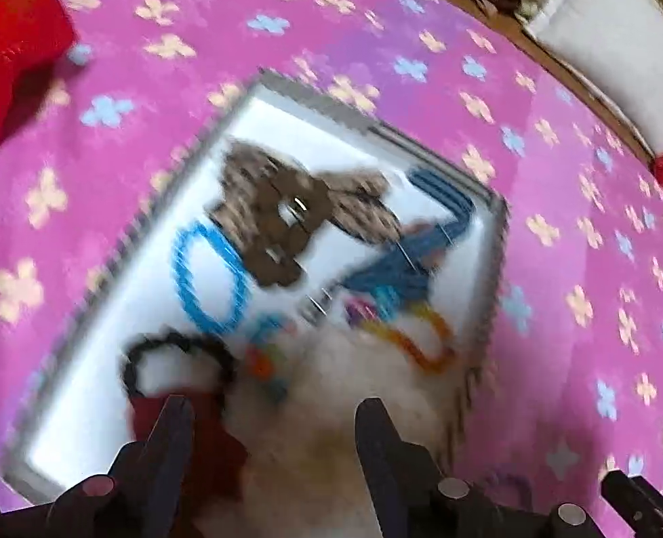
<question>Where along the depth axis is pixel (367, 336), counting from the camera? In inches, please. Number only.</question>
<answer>9.8</answer>
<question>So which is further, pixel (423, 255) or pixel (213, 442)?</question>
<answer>pixel (423, 255)</answer>
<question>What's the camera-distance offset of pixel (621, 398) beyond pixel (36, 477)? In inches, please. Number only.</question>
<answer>6.7</answer>
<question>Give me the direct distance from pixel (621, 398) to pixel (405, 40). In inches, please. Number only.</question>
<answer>17.9</answer>
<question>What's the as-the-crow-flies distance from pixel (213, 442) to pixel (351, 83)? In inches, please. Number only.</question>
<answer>13.0</answer>
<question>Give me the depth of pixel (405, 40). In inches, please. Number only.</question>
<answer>17.3</answer>
